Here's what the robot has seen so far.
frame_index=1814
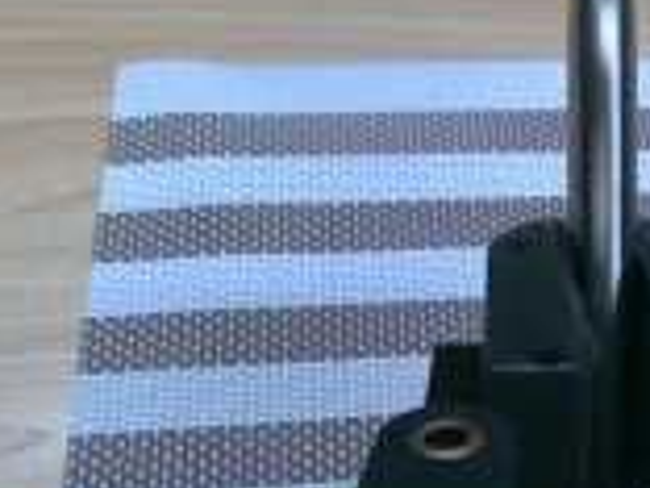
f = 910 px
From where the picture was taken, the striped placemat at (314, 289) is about 7 inches away.
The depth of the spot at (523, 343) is 3 inches.
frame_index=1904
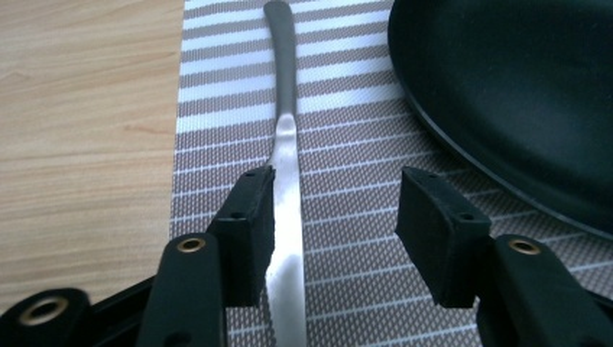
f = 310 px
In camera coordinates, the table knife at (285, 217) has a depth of 5 inches.
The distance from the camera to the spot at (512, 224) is 5 inches.
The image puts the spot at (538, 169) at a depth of 5 inches.
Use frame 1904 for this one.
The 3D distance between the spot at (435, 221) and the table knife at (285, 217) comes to 3 inches.
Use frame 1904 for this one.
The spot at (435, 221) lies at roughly 3 inches from the camera.
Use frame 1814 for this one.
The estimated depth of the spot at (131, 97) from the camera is 8 inches.
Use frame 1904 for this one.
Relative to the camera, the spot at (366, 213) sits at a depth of 5 inches.
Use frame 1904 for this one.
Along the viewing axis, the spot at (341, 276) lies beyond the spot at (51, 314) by 3 inches.
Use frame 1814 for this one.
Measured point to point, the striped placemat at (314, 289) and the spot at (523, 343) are 4 inches apart.
